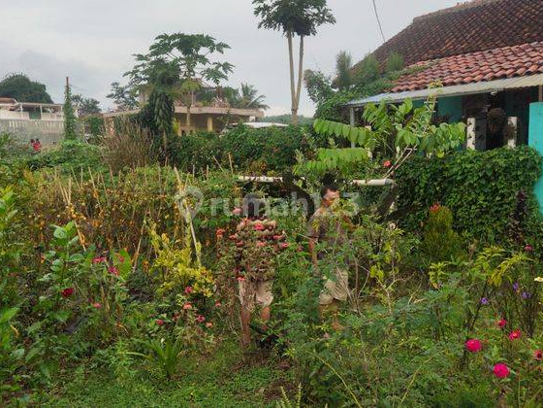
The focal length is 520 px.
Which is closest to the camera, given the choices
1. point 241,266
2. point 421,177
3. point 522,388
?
point 522,388

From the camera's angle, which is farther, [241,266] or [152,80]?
[152,80]

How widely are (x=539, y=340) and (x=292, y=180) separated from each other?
395 cm

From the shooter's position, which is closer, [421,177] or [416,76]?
[421,177]

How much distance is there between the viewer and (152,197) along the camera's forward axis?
6.51 metres

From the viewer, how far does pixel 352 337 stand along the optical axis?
3.20 m

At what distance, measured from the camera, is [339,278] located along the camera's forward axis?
11.9ft

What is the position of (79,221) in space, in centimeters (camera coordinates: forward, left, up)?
(595, 221, -21)

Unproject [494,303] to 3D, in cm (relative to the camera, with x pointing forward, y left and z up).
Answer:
(457, -195, -87)

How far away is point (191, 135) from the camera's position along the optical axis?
1528 cm

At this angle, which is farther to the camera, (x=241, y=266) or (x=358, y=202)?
(x=358, y=202)

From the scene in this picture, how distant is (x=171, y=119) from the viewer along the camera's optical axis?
1658cm

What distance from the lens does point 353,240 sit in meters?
3.83

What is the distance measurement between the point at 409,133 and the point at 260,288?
154 inches

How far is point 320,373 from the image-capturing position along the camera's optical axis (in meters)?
3.25

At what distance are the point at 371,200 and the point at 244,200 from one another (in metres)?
2.68

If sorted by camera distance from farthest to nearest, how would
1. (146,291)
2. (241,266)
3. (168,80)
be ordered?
(168,80)
(146,291)
(241,266)

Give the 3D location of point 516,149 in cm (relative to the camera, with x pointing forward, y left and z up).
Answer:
(728, -341, 76)

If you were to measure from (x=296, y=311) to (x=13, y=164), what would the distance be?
222 cm

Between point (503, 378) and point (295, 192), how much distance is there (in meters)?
4.40

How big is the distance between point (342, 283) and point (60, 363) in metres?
2.38

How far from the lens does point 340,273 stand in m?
3.65

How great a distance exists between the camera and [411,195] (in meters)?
8.40
